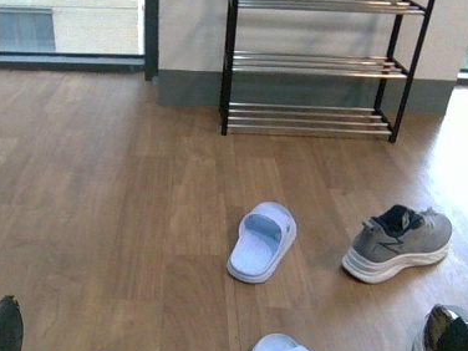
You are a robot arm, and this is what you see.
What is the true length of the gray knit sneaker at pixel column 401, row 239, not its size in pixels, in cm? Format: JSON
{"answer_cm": 22}
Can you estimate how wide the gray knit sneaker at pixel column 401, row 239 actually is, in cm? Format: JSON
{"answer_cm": 10}
